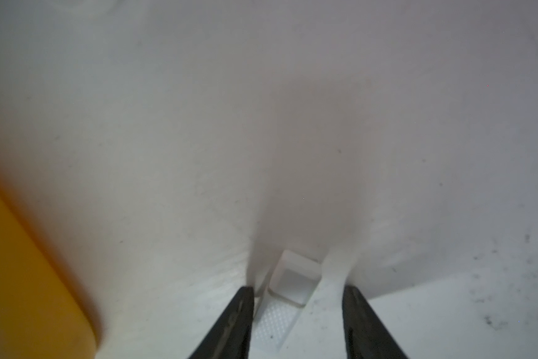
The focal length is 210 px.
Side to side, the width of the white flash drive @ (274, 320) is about 0.018 metres.
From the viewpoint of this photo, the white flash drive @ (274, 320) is 0.093 metres away.
